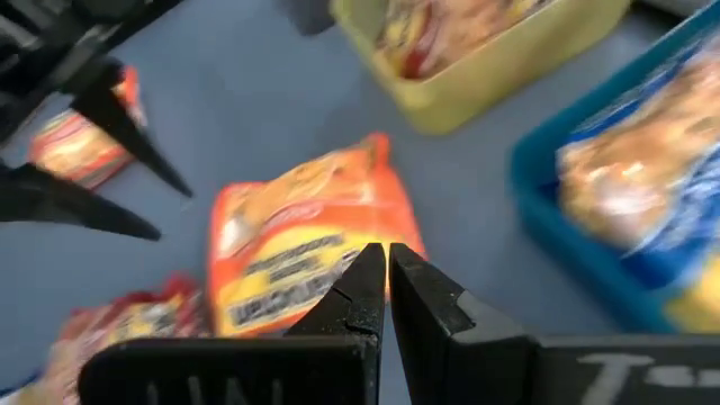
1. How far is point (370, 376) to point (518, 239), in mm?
202
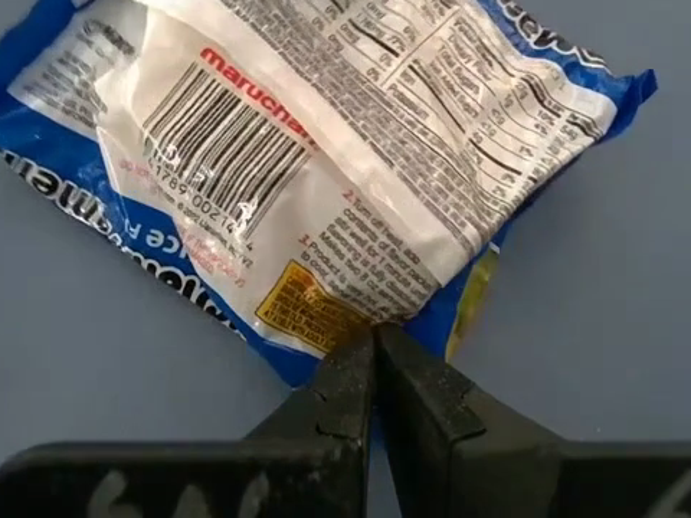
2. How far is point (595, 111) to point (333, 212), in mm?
67
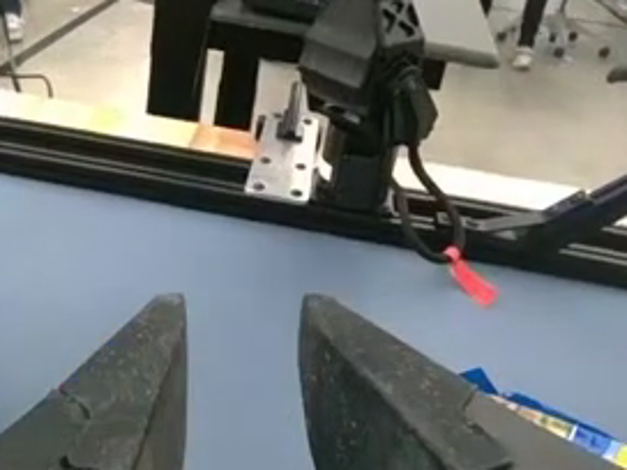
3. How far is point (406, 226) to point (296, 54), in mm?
426
